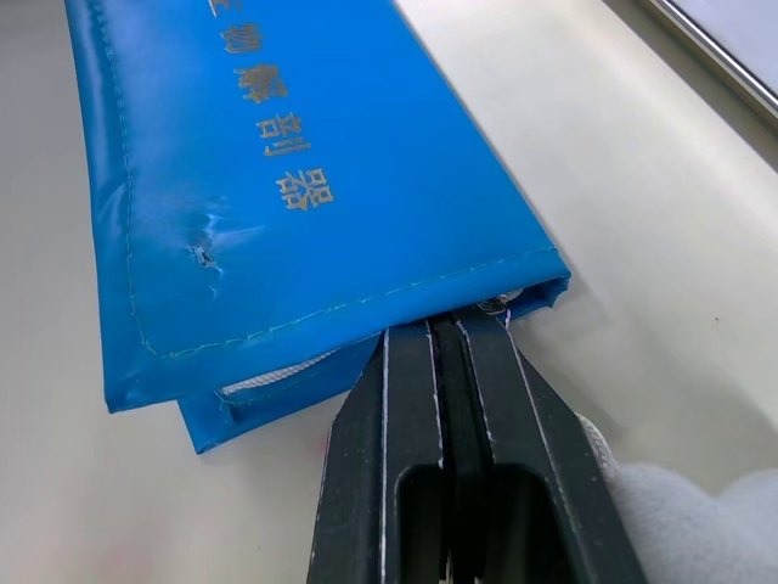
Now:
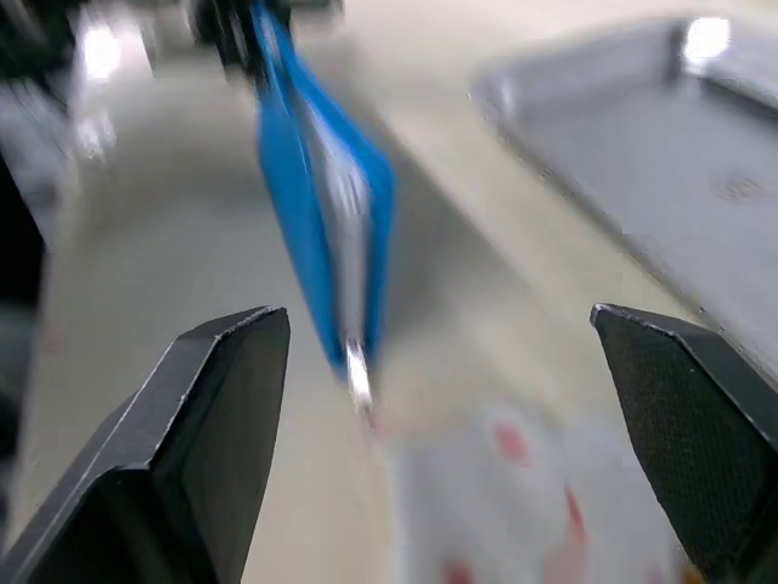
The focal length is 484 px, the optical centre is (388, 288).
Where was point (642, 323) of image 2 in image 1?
on the gripper
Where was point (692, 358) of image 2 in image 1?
on the gripper
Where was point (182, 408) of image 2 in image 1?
on the gripper
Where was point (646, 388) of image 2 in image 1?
on the gripper
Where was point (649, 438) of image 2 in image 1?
on the gripper
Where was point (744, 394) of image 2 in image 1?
on the gripper
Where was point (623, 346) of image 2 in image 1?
on the gripper
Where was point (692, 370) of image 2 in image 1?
on the gripper
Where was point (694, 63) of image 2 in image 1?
out of view
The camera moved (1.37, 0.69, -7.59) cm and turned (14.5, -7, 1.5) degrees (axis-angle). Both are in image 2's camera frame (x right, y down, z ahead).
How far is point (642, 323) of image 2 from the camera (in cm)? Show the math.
In image 1: it moves with the camera, so can't triangulate
Depth ≈ 8.4 cm
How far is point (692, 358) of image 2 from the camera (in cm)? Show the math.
In image 1: it moves with the camera, so can't triangulate
Depth ≈ 7.0 cm
